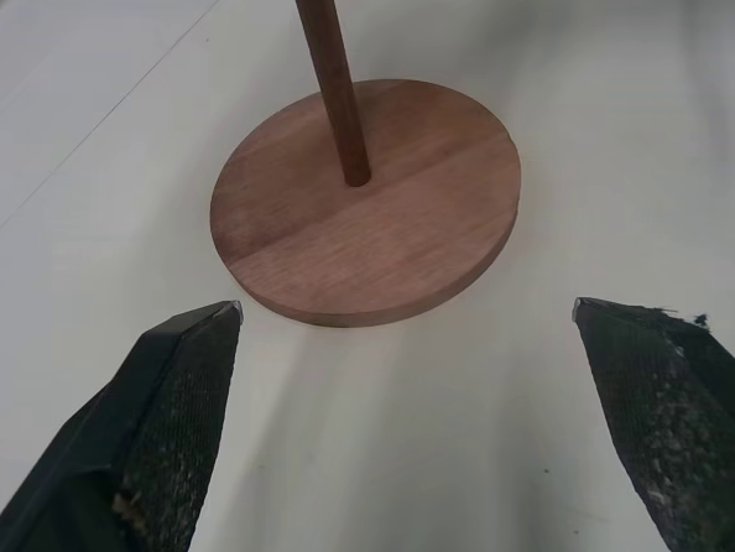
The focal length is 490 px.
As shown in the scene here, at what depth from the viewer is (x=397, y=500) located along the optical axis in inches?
5.89

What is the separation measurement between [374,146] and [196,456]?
0.557ft

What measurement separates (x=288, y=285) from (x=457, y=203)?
0.243 ft

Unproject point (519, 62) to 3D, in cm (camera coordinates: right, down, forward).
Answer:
(7.8, -10.9, 24.8)

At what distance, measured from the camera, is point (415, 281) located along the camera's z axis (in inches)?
7.11

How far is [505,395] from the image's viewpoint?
0.161m

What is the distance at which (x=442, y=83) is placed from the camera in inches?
9.94

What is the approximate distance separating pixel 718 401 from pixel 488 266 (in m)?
0.127

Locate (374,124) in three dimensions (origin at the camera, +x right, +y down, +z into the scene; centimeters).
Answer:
(0.3, -7.1, 22.8)

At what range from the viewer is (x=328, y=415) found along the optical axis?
0.169 m

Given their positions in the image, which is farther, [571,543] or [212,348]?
[571,543]

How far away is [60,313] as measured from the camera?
0.215 m

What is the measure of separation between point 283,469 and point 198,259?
0.104 metres

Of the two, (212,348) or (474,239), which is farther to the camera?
(474,239)

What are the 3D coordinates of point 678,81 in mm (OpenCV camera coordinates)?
(144, -91, 223)

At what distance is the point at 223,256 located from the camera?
0.205 m

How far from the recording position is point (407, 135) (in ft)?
0.723

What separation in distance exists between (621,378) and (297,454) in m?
0.112

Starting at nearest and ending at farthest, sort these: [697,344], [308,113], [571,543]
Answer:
[697,344]
[571,543]
[308,113]

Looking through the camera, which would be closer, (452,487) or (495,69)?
(452,487)

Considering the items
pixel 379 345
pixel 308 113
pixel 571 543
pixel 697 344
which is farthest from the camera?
pixel 308 113

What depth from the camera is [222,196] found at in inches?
8.77

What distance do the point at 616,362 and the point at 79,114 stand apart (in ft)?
1.128
